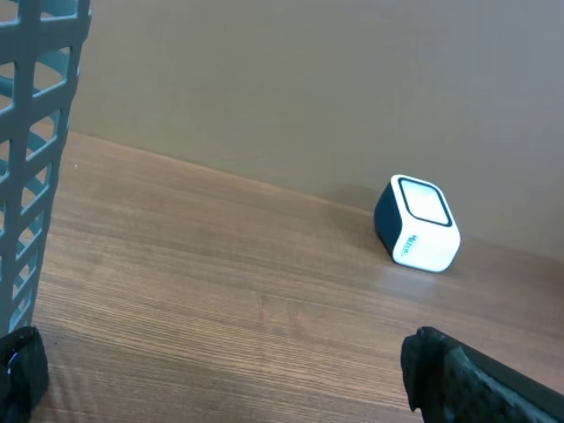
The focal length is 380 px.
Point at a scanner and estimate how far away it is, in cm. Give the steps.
Position in the image: (417, 222)
Endpoints: (374, 211), (459, 236)
Span in pixels = sqrt((459 - 374)^2 + (236 - 211)^2) = 89 px
Real span: about 12.1 cm
Distance = focal length * real span / span in pixels = 380 * 12.1 / 89 = 51.7 cm
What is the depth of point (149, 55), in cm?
54.2
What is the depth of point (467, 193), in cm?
63.8
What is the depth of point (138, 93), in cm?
57.0
